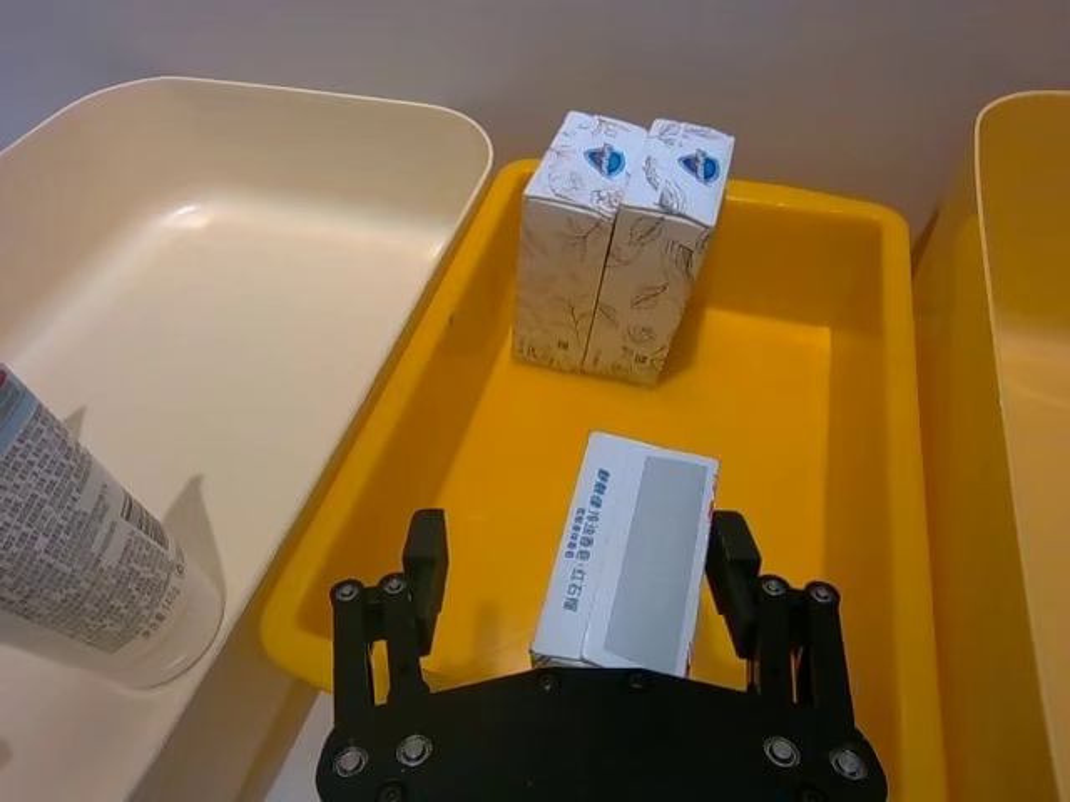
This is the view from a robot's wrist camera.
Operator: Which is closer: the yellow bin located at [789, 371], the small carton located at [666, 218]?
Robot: small carton
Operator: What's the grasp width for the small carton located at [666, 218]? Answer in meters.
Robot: 0.034
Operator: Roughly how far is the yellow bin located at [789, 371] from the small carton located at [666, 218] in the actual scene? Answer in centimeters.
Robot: 12.2
